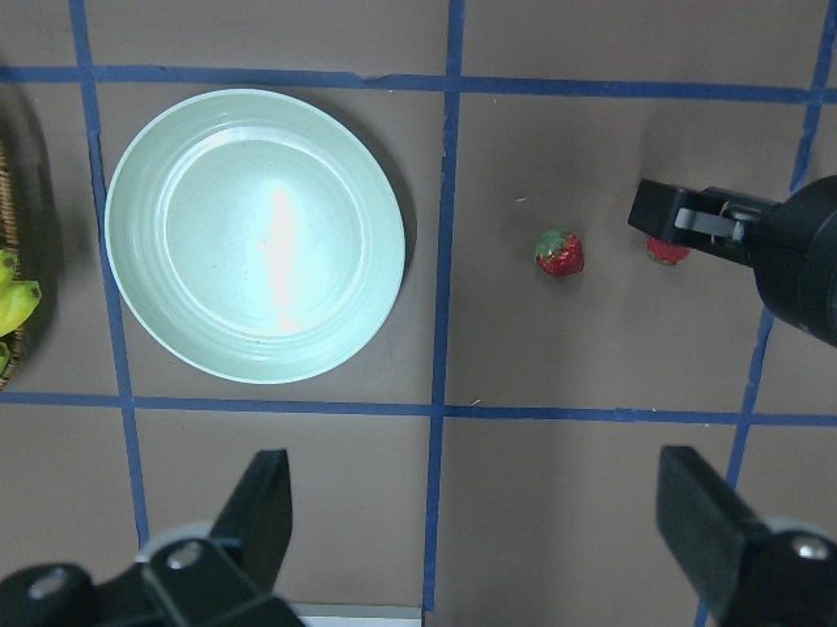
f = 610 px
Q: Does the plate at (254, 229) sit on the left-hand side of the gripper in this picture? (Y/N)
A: Y
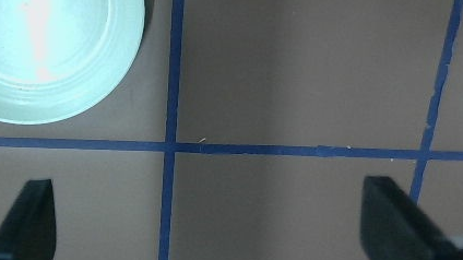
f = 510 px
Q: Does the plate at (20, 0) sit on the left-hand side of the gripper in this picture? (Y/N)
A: Y
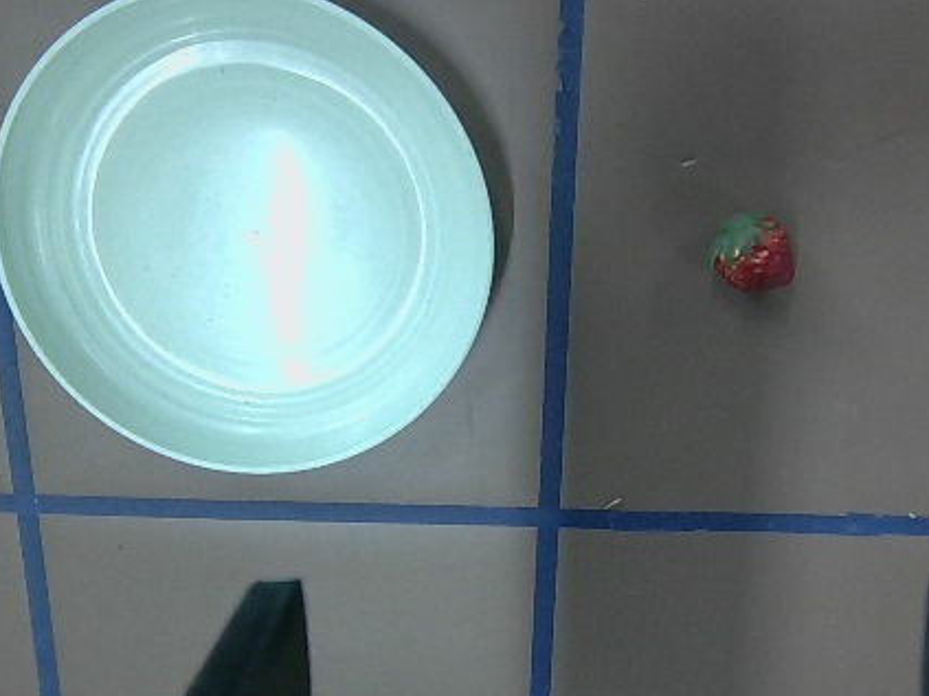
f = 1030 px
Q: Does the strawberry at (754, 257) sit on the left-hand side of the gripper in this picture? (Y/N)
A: N
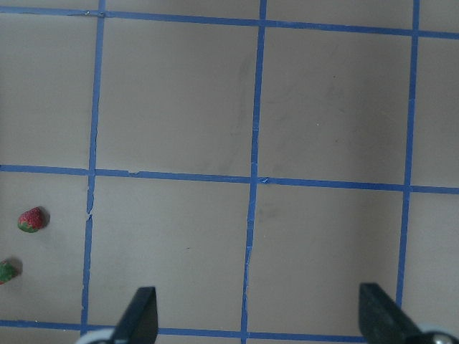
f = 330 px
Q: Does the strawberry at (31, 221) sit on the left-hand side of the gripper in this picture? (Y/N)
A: Y
